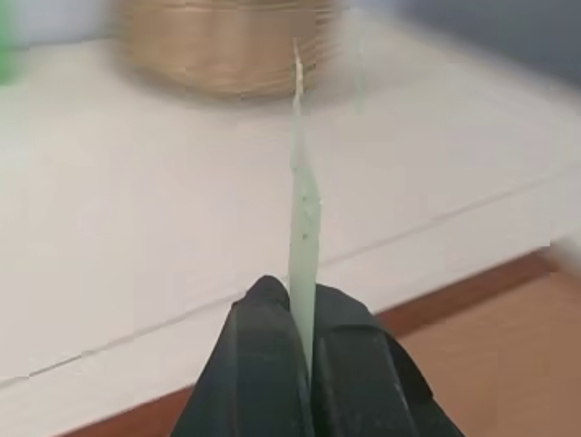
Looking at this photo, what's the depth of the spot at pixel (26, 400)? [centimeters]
26.5 cm
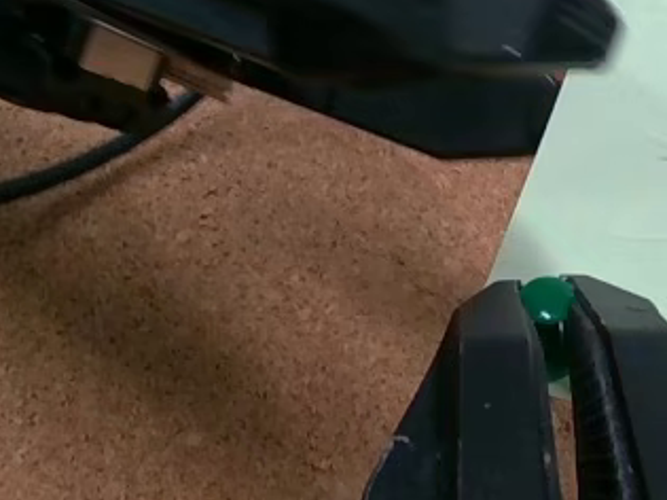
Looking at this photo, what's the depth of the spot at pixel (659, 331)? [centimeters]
7.5 cm
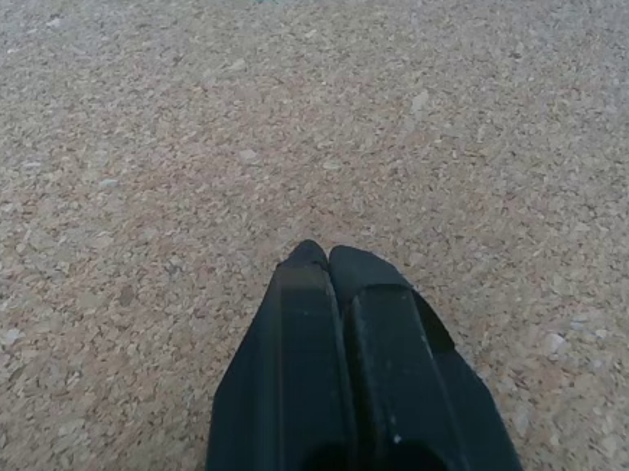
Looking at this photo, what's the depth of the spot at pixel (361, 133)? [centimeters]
13.6 cm
